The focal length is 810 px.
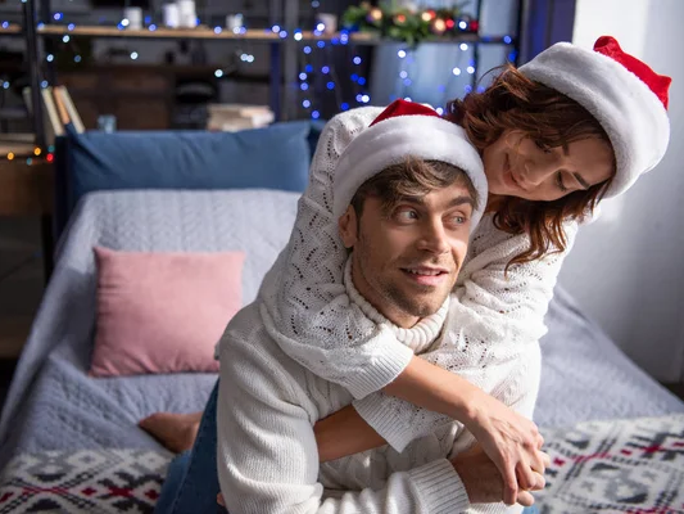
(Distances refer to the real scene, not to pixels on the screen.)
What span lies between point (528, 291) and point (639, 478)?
76 cm

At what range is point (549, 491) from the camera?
163 cm

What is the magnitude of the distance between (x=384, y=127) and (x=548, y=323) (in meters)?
1.56

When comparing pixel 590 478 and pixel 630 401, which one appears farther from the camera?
pixel 630 401

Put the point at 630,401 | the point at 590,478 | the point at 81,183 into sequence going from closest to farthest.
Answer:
the point at 590,478
the point at 630,401
the point at 81,183

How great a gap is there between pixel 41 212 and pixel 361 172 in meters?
2.09

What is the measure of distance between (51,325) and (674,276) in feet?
6.81

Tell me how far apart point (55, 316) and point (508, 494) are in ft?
5.13

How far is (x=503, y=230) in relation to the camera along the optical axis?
113 cm

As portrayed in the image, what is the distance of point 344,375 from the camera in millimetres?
1026

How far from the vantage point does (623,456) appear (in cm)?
175

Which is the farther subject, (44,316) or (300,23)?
(300,23)

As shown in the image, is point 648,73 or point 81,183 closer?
point 648,73

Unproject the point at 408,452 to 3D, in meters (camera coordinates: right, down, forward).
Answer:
(0.10, 0.28, 1.17)

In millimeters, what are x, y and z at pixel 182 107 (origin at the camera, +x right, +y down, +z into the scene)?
(-871, -818, 4425)

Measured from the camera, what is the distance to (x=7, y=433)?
182 cm

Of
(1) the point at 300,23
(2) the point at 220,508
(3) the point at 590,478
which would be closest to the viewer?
(2) the point at 220,508

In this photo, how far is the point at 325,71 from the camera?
3.93 metres

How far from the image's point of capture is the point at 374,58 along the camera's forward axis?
4.16m

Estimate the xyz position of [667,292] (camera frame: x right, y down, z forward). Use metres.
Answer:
(1.15, 0.12, 2.89)

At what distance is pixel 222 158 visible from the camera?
261cm

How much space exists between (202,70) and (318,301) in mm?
3572

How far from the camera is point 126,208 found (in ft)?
7.84
